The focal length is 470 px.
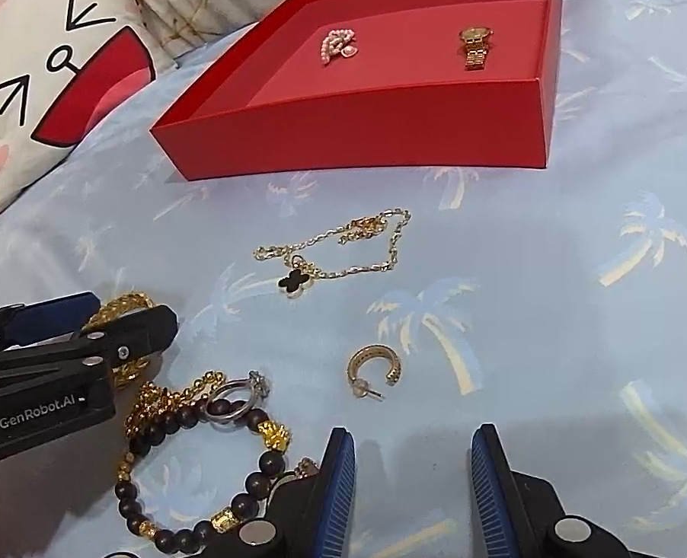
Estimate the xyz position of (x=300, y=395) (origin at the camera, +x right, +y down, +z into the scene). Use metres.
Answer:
(-0.015, 0.039, 0.157)

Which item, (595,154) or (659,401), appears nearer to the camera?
(659,401)

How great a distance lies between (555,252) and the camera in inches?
6.52

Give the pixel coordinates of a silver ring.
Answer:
(234,402)

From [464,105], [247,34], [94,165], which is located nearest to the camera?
[464,105]

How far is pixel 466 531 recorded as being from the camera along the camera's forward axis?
0.107 meters

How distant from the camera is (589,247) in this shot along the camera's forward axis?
0.532 ft

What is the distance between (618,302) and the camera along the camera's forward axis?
14.0cm

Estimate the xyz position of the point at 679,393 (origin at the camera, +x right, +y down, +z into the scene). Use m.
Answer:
(0.098, 0.032, 0.110)

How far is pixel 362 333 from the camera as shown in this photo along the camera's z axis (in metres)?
0.168

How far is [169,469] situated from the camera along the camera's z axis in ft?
0.497

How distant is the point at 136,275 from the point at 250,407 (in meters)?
0.139

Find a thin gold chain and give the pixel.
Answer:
(341, 257)

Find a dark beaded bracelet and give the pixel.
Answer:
[196, 486]

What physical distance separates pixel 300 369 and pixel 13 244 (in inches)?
15.71

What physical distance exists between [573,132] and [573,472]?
17.9cm

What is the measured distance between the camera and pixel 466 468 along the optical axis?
11.9cm

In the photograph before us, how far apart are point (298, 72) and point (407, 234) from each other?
243 millimetres

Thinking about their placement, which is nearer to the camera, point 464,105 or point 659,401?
point 659,401

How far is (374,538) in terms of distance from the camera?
113mm
